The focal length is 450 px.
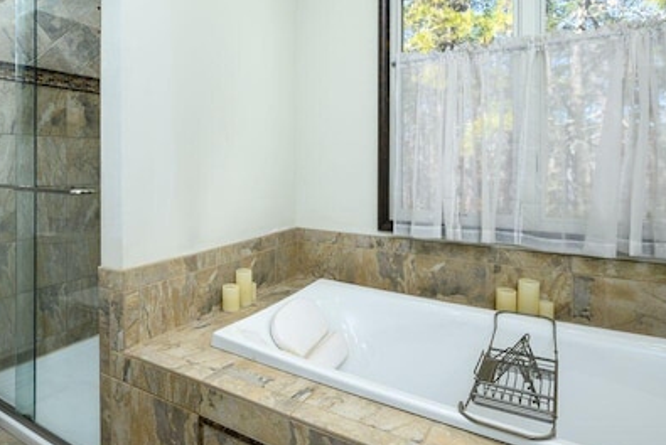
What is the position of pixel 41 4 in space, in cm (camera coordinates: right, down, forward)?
(-138, -103, 184)

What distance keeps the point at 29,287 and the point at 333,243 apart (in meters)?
1.59

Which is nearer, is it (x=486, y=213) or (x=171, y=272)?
(x=171, y=272)

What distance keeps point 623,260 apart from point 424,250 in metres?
0.73

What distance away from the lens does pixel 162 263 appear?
1.65 meters

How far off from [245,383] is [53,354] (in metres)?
1.24

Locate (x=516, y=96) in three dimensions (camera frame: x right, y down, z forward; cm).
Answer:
(74, -54, 201)

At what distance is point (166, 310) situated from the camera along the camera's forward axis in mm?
1688

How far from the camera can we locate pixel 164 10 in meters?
1.55

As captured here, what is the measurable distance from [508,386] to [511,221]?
72 centimetres

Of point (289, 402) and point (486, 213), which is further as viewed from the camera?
point (486, 213)

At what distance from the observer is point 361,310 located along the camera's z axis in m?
2.17

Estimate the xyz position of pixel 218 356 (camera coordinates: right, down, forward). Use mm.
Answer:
(-402, 452, 1540)

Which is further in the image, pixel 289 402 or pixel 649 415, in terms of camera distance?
pixel 649 415

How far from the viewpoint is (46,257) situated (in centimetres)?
202

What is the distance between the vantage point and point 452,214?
2.14m

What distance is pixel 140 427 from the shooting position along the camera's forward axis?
150 centimetres

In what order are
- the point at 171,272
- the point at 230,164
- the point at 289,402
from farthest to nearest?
the point at 230,164
the point at 171,272
the point at 289,402

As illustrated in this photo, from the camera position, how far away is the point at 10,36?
6.35 ft

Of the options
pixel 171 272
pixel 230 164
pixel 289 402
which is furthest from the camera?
pixel 230 164

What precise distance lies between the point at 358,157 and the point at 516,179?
727mm

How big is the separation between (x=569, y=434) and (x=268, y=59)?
194 centimetres

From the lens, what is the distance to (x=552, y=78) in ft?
6.44
